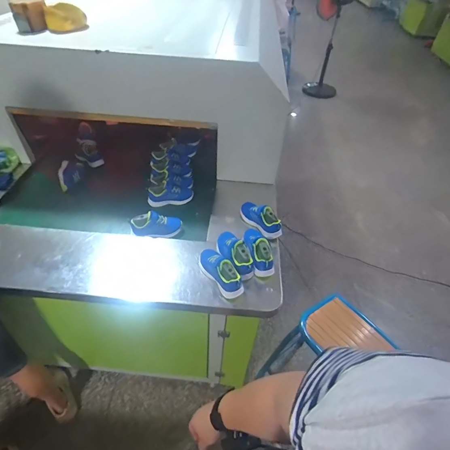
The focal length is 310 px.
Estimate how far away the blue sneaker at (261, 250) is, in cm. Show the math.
Edges: (252, 228), (268, 277)
Physical size across the view ≈ 16.3 cm
Size in pixels = √((268 − 252)² + (277 − 228)²) = 52 px
Distance from the camera = focal length × physical size ÷ size in pixels = 310 × 16.3 ÷ 52 = 97.2 cm
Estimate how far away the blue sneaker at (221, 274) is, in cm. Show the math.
Edges: (203, 250), (240, 295)
Physical size across the view ≈ 17.2 cm
Size in pixels = √((240 − 203)² + (295 − 250)²) = 58 px
Distance from the camera = focal length × physical size ÷ size in pixels = 310 × 17.2 ÷ 58 = 91.9 cm
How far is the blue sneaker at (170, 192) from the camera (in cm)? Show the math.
Edges: (147, 196), (193, 192)
Physical size across the view ≈ 17.9 cm
Size in pixels = √((193 − 147)² + (196 − 192)²) = 46 px
Distance from the camera = focal length × physical size ÷ size in pixels = 310 × 17.9 ÷ 46 = 120.6 cm
